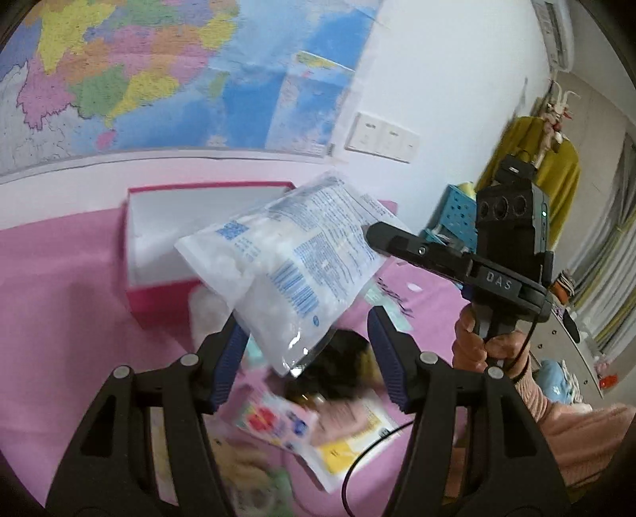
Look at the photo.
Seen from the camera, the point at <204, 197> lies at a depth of three hundred fifty-four millimetres.
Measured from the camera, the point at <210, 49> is two hundred thirty-five millimetres away.
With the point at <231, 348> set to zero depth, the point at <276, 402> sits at one hundred twenty-six millimetres.
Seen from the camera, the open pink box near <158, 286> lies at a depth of two hundred one millimetres.
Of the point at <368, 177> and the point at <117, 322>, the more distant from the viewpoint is the point at <368, 177>.
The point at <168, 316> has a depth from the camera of two hundred forty-one millimetres.
